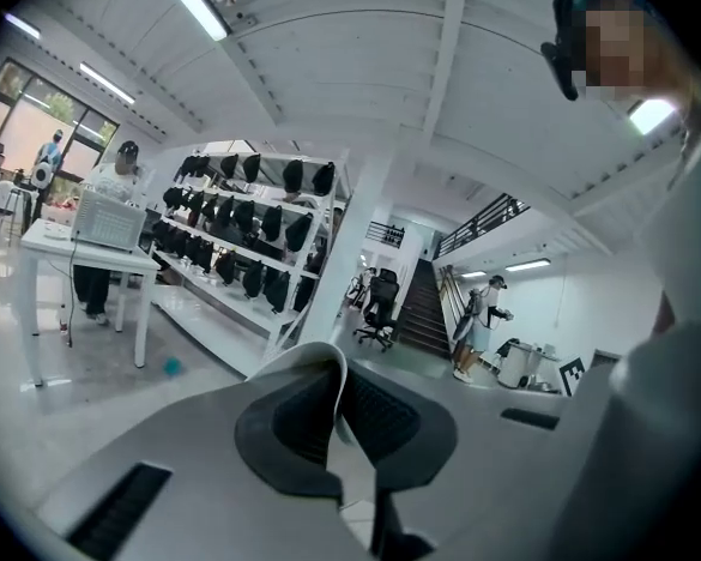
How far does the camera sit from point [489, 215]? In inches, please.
Around 151.0 in.
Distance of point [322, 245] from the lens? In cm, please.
The camera is 179.8 cm from point [322, 245].
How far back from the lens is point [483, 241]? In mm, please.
Approximately 3599 mm.
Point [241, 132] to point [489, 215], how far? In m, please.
I'd say 5.569 m.
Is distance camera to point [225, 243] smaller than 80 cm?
no
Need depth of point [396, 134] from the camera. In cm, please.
Depth: 166.0 cm.
